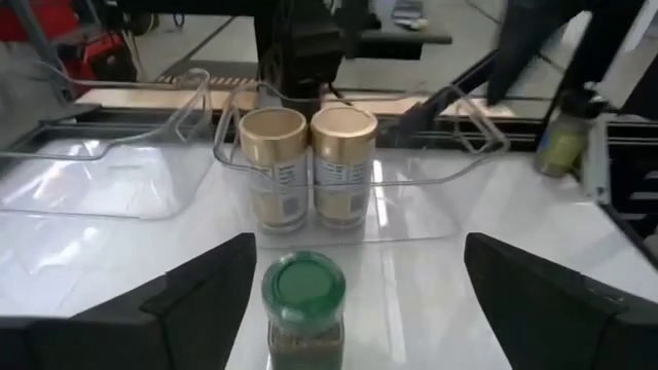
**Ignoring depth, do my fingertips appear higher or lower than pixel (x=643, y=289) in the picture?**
higher

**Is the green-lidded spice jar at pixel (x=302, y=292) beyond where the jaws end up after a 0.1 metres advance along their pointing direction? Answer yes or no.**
no

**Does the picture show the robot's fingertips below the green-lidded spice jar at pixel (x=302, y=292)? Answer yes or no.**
no

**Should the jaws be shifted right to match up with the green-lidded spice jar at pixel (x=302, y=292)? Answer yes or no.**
no

